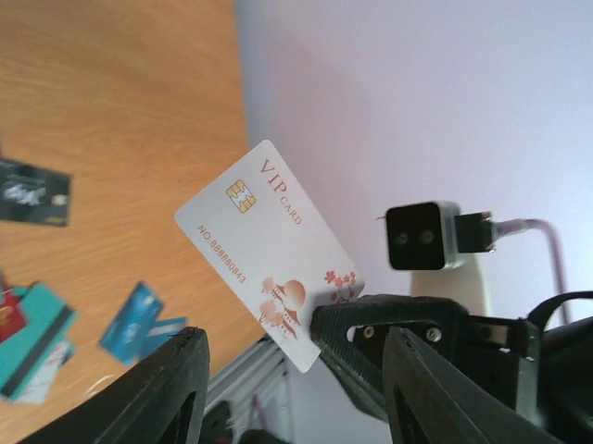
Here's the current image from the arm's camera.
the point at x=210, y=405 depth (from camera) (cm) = 53.4
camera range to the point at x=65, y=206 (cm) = 35.5
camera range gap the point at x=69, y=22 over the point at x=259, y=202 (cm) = 22.7
